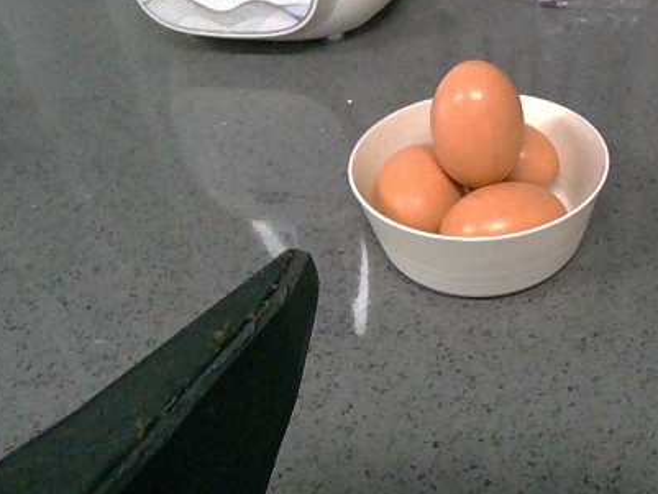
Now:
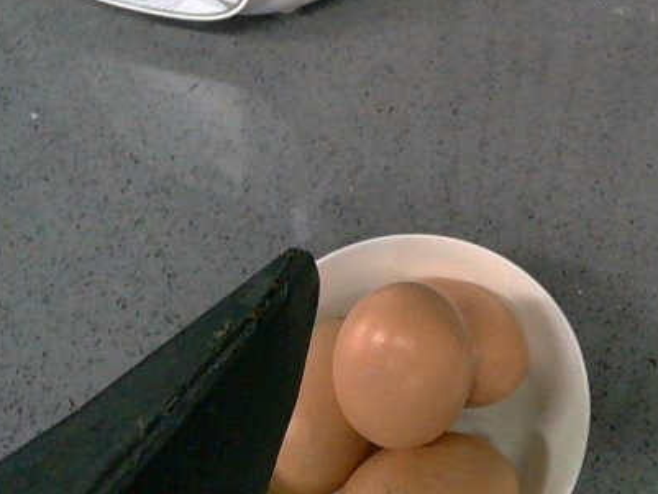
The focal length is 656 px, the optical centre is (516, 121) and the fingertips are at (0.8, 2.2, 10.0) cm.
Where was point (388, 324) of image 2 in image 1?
[466, 86]
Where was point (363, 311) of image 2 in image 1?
[446, 85]
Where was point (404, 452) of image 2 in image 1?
[484, 190]
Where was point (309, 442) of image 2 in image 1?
[417, 188]
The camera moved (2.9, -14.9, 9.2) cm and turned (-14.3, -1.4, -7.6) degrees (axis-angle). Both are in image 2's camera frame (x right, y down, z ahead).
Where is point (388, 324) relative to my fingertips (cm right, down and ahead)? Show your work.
In image 1: (466, 86)
Lens distortion: small
Corrected for the turn = (466, 86) rotated by (14.3, 1.4, 7.6) degrees = (497, -89)
Shift in y = -89 - 324 = -413 px
Pixels from centre = -89 - 121 = -210 px
Depth = (focal length * move down - pixels from centre * move ahead) / shift = (656 * (-14.9) - (-210) * 9.2) / (-413) = (-9774.4 - (-1932)) / (-413) = -7842.4 / (-413) = 19.0 cm
Right of the camera = (x - centre x) * depth / focal length = (388 - 516) * 19.0 / 656 = -3.7 cm
Down from the camera = (y - centre y) * depth / focal length = (324 - 121) * 19.0 / 656 = 5.9 cm
Offset = (right, down, depth) - fingertips = (-3.7, 5.9, 19.0) - (0.8, 2.2, 10.0) = (-4.5, 3.7, 9.0) cm
Between the fingers? no
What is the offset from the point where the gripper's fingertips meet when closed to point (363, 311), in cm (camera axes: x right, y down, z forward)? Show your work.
In image 1: (446, 85)
Lens distortion: small
Corrected for the turn = (446, 85) rotated by (14.3, 1.4, 7.6) degrees = (476, -93)
Shift in y = -93 - 311 = -404 px
Pixels from centre = -93 - 121 = -214 px
Depth = (focal length * move down - pixels from centre * move ahead) / shift = (656 * (-14.9) - (-214) * 9.2) / (-404) = (-9774.4 - (-1968.8)) / (-404) = -7805.6 / (-404) = 19.3 cm
Right of the camera = (x - centre x) * depth / focal length = (363 - 516) * 19.3 / 656 = -4.5 cm
Down from the camera = (y - centre y) * depth / focal length = (311 - 121) * 19.3 / 656 = 5.6 cm
Offset = (right, down, depth) - fingertips = (-4.5, 5.6, 19.3) - (0.8, 2.2, 10.0) = (-5.3, 3.4, 9.3) cm
Between the fingers? no
